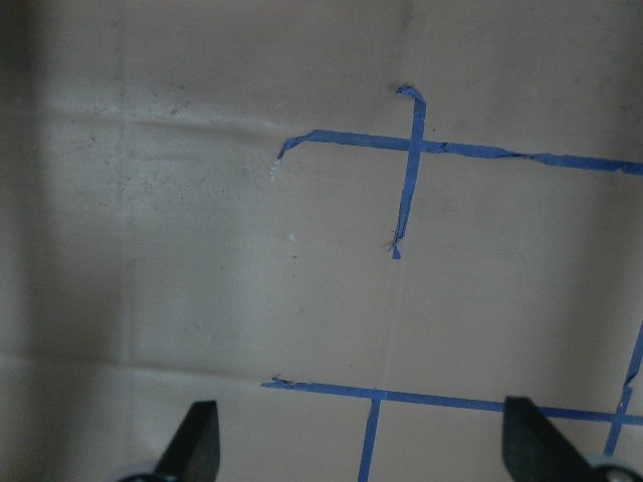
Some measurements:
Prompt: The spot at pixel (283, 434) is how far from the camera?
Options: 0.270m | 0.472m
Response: 0.472m

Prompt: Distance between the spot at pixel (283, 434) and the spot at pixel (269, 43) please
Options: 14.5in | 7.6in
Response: 14.5in

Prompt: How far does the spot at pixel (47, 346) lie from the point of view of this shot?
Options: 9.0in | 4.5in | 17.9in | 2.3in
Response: 17.9in

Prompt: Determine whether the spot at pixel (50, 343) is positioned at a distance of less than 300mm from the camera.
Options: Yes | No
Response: No

